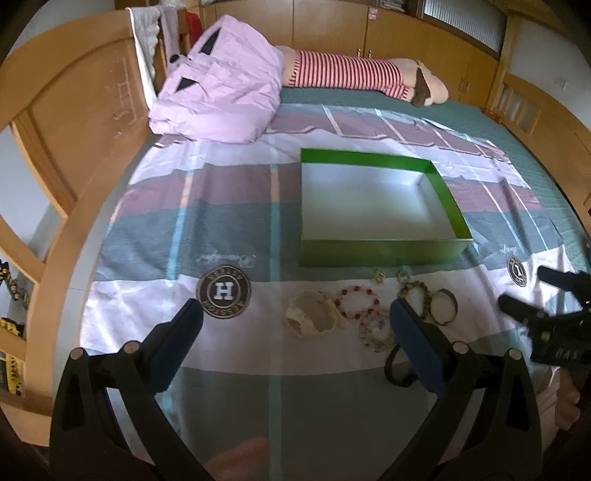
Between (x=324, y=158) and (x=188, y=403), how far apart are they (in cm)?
44.9

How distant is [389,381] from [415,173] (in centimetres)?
39.4

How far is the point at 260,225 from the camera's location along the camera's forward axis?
376 mm

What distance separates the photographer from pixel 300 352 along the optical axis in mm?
257

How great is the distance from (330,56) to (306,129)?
1.880 feet

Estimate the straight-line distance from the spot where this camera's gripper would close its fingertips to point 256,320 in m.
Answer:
0.176

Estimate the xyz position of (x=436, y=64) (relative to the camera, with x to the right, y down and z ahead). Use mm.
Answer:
(846, -1026, 868)

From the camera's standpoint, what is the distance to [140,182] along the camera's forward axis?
451mm

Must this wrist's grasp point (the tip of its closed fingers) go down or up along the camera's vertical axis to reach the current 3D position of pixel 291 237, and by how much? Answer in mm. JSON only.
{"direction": "up", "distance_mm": 31}

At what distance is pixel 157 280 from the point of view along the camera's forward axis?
0.999 feet

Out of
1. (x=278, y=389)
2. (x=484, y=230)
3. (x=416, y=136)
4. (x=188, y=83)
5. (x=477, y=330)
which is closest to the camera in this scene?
(x=278, y=389)

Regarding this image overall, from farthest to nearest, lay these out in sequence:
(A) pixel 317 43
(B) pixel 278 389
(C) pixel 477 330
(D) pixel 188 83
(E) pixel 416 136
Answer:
(A) pixel 317 43, (E) pixel 416 136, (D) pixel 188 83, (C) pixel 477 330, (B) pixel 278 389

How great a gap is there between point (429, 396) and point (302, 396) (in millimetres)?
173

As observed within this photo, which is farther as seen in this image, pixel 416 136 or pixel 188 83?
pixel 416 136

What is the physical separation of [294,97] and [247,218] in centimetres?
61.8

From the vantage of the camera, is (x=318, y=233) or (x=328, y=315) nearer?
(x=328, y=315)

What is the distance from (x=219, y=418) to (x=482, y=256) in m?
0.515

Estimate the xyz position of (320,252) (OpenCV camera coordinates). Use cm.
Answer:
(3.3, 2.3, 29.8)

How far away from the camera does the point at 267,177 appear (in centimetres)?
45.1

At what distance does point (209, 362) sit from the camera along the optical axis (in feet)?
0.793

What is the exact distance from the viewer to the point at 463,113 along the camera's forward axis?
0.869 meters

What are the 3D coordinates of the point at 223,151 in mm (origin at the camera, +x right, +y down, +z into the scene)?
(-175, -206, 510)

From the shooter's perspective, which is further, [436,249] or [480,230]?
[480,230]

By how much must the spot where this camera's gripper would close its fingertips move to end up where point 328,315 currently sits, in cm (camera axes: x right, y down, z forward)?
(4.4, 7.1, 15.5)

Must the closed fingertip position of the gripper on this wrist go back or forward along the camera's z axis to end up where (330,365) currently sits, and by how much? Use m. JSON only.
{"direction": "forward", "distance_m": 0.116}

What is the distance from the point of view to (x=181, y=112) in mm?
433

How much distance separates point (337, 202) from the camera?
15.99 inches
